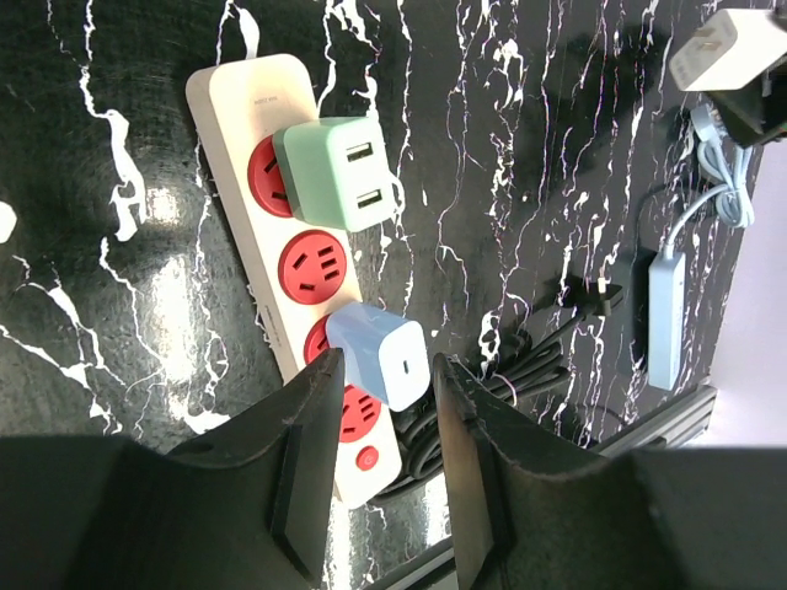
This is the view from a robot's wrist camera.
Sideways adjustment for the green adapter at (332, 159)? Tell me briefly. Around 21 millimetres to the left.
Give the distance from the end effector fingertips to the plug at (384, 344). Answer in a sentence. I estimate 64 millimetres.
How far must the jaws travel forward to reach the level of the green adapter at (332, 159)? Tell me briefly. Close to 68 millimetres.
